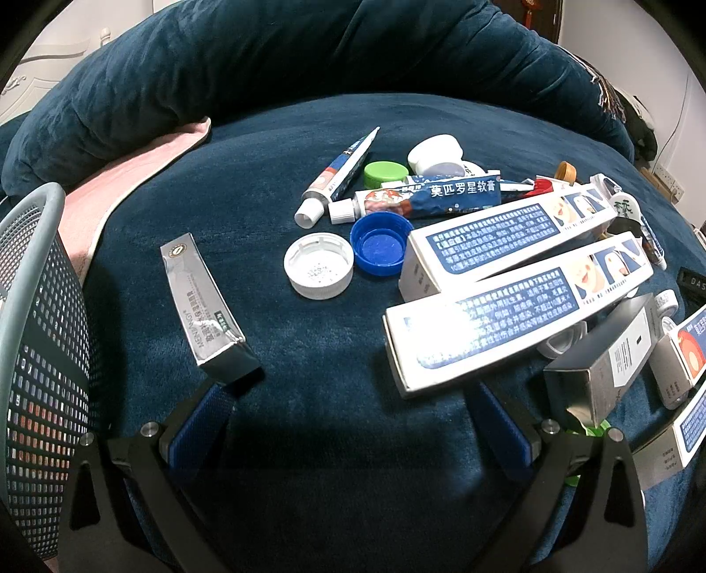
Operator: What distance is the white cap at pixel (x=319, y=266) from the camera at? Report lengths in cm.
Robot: roughly 11.5 centimeters
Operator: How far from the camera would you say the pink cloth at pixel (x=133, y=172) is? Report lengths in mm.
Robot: roughly 240 millimeters
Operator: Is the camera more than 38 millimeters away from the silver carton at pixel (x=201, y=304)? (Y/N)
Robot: Y
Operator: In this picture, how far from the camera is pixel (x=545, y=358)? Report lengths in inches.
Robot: roughly 3.8 inches
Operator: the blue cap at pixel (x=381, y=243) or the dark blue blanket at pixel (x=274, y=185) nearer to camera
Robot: the blue cap
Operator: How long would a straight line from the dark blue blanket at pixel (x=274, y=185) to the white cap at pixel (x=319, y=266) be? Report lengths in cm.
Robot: roughly 9.9 centimeters
